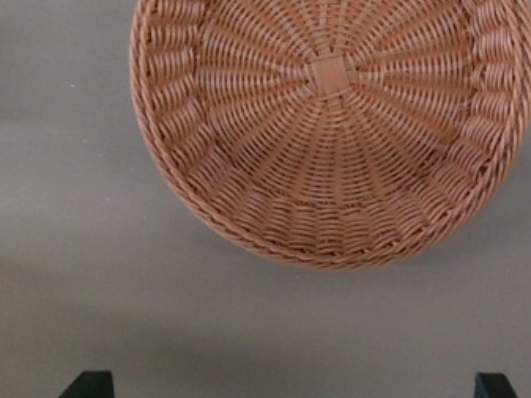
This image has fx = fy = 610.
Find the basket and give the pixel. Format: JSON -> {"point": [333, 60]}
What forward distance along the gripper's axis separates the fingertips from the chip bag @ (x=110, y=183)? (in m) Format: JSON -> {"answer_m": null}
